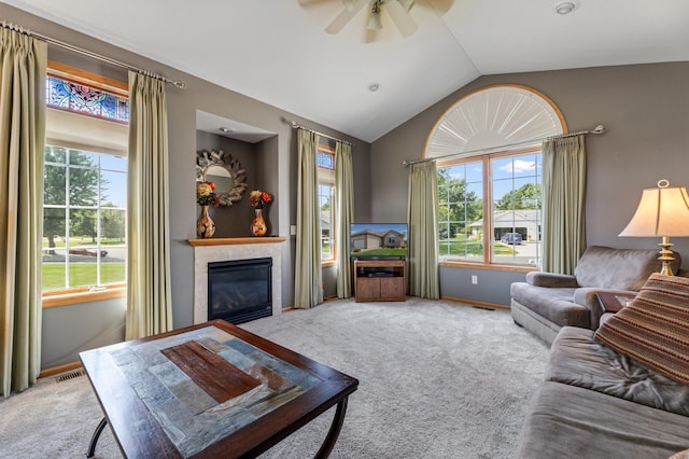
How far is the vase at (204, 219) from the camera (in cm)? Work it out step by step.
Edges: (206, 205), (206, 238)
Physical span: about 37.3 cm
Span in pixels = 238 - 205 = 33 px
Focal length: about 300 px
Depth = focal length * physical span / span in pixels = 300 * 37.3 / 33 = 339.1 cm
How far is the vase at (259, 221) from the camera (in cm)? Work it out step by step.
Edges: (259, 208), (258, 236)
Physical span: about 36.4 cm
Span in pixels = sqrt((259 - 258)^2 + (236 - 208)^2) = 28 px
Depth = focal length * physical span / span in pixels = 300 * 36.4 / 28 = 390.0 cm
